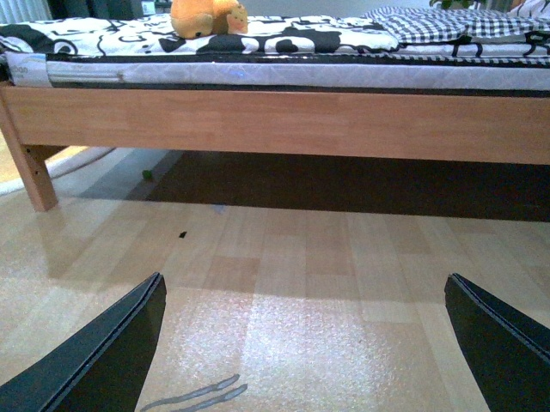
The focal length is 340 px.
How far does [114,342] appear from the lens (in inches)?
2.94

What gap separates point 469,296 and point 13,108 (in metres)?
1.22

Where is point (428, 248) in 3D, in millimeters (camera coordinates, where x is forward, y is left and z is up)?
(988, -444, -111)

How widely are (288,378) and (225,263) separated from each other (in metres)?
0.38

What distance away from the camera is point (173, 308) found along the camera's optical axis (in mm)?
797

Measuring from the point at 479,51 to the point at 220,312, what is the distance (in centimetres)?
88.7

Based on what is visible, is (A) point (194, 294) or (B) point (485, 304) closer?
(B) point (485, 304)

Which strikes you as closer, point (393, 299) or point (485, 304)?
point (485, 304)

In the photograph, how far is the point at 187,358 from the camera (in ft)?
2.22

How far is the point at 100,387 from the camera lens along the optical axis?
0.07 m

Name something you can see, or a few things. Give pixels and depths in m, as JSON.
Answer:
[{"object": "wooden floor", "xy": [326, 257], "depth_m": 0.958}]

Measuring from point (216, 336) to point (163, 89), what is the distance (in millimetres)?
648

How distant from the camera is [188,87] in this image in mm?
910

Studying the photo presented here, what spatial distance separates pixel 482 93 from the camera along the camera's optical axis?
852mm

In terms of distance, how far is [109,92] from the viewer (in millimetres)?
906

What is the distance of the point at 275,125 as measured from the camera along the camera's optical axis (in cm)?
89.9

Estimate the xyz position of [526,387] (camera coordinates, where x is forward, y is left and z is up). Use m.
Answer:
(0.074, -0.055, -0.039)

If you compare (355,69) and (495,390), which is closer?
(495,390)
